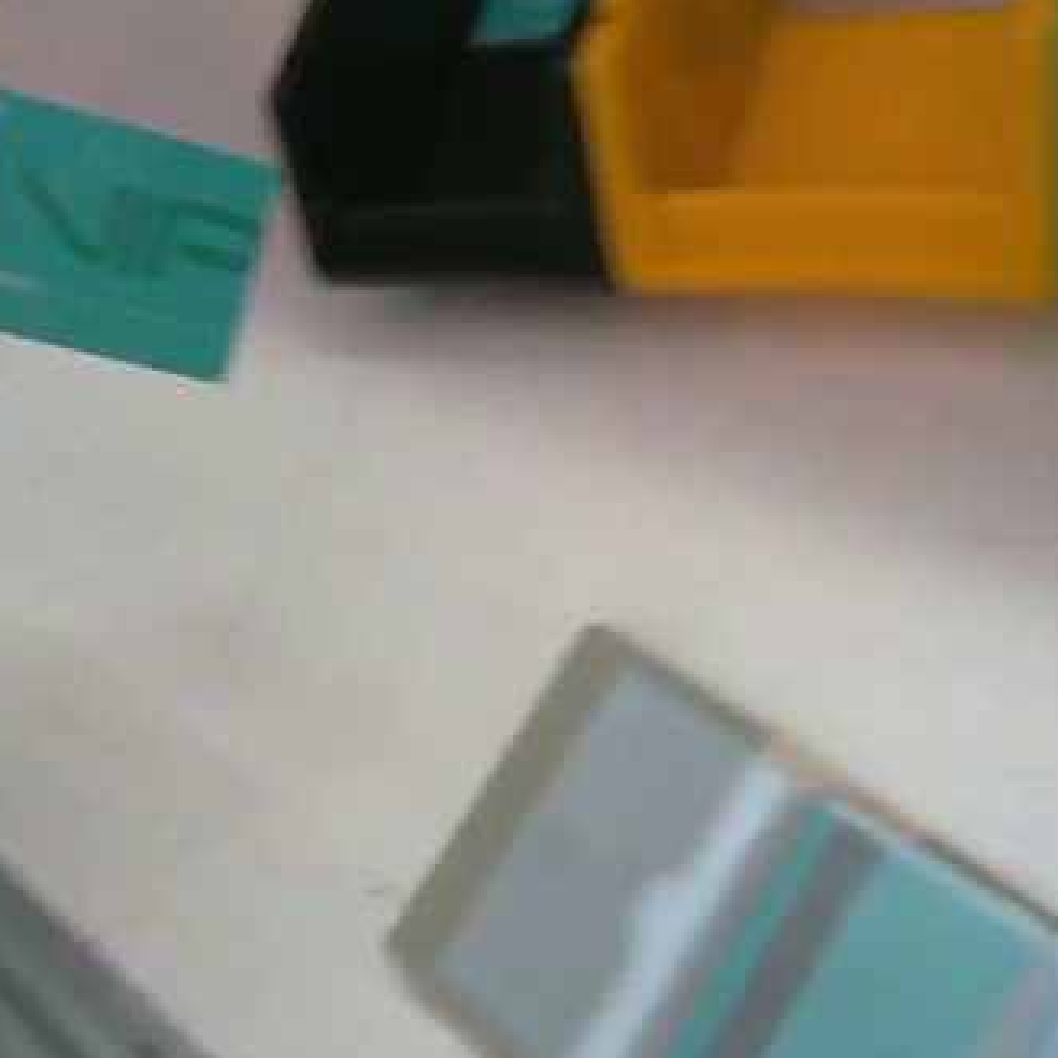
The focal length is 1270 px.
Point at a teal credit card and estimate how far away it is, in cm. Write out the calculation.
Position in the image: (111, 237)
Opposite edges: (34, 341), (90, 115)
Apparent size = sqrt((90 - 34)**2 + (341 - 115)**2) = 233 px
Real size ~ 5.2 cm
Depth = focal length * real size / apparent size = 1270 * 5.2 / 233 = 28.3 cm
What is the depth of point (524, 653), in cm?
36.6
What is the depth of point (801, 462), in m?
0.348
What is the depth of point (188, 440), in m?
0.480
